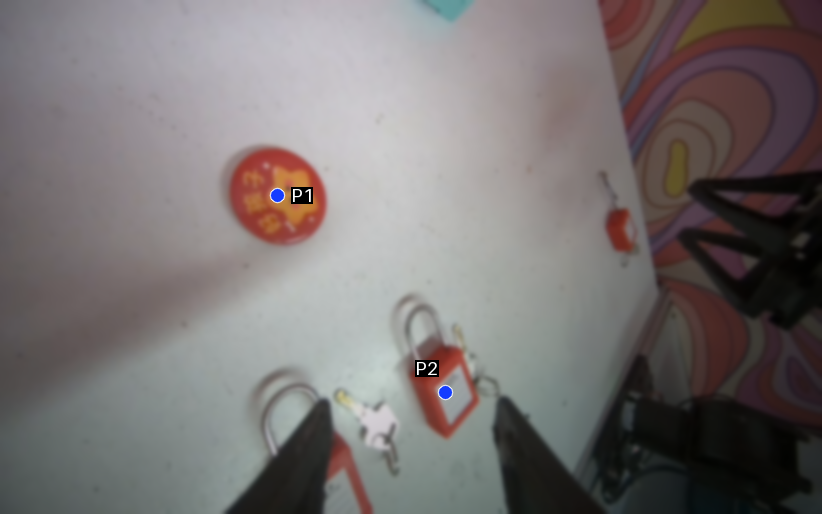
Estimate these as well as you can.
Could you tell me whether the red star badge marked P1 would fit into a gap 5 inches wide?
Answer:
yes
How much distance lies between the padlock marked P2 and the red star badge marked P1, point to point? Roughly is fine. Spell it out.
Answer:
six inches
